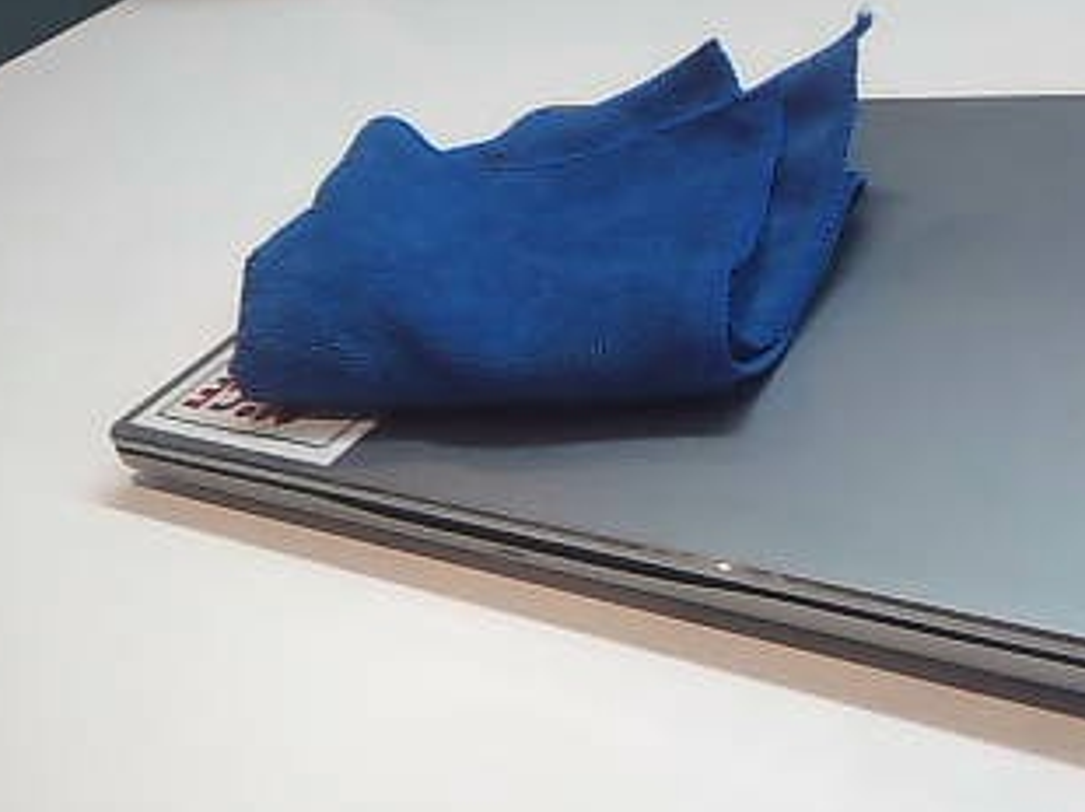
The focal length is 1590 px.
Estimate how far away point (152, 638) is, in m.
0.409
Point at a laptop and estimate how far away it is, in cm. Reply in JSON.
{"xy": [1079, 362], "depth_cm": 36.3}
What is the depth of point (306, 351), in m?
0.424
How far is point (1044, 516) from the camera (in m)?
0.320
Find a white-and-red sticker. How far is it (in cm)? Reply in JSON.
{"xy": [260, 418], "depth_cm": 45.9}
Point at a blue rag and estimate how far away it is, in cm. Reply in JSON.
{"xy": [558, 257], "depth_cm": 45.0}
